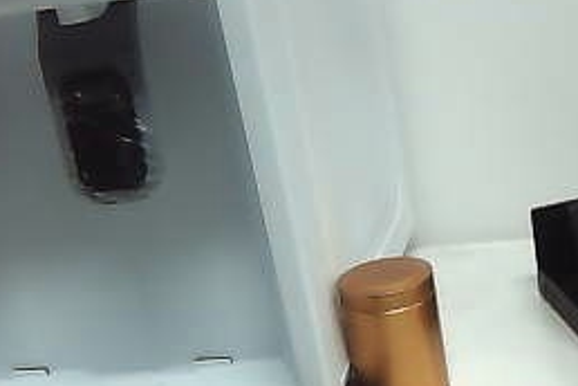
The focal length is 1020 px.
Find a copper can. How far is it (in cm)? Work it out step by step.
Pixel: (386, 297)
Endpoints: (345, 344), (441, 330)
Size in pixels = sqrt((441 - 345)^2 + (344 - 330)^2) = 97 px
True size: about 4.4 cm
Distance = focal length * true size / size in pixels = 1020 * 4.4 / 97 = 46.3 cm
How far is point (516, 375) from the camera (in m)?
0.49
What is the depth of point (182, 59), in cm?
42.3
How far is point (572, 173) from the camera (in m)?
0.64
